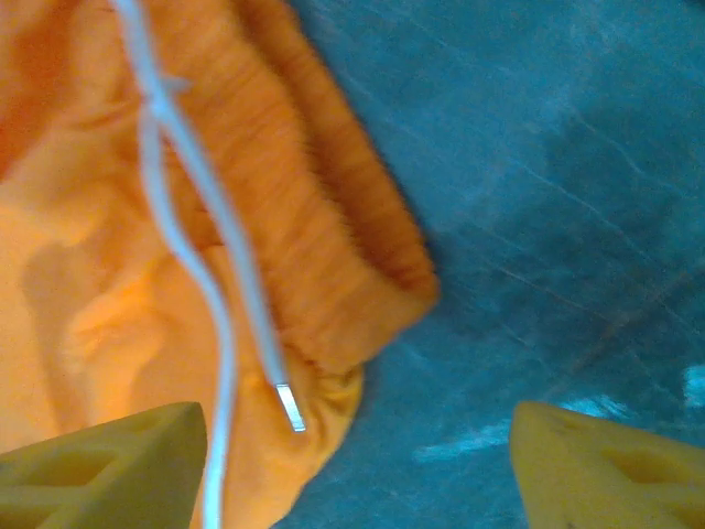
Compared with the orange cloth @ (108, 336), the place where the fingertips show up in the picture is lower.
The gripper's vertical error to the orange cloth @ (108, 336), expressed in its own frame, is 2.7 centimetres down.
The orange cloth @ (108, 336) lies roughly 12.1 centimetres from the fingertips.
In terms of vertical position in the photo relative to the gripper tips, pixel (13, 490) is further down.
